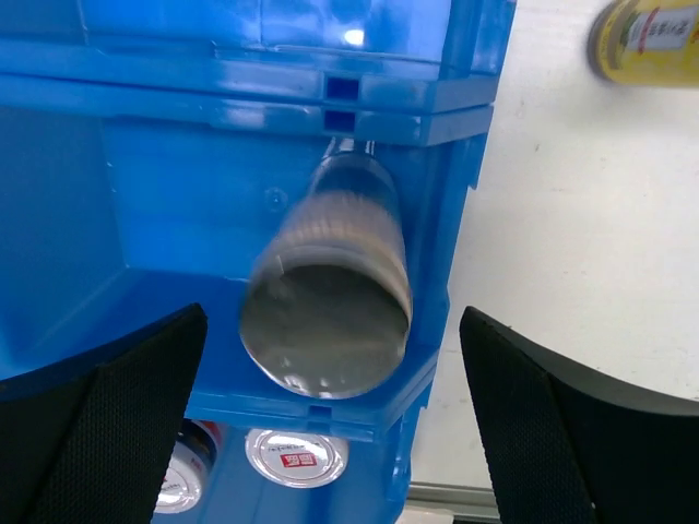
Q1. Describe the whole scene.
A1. Blue plastic bins are stacked beside a pale, scuffed surface, and a cylindrical container with a round greyish end sits in the middle bin. Two containers with round pale ends are visible lower down, and a yellow container lies off to the right. Two dark gripper fingers reach in from the lower corners.

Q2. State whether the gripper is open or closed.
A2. Open

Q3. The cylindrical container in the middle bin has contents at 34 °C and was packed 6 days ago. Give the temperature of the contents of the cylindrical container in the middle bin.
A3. 34 °C

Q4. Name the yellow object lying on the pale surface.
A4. A yellow can or jar with a label

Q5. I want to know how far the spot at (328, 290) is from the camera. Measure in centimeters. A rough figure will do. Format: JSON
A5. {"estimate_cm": 13}

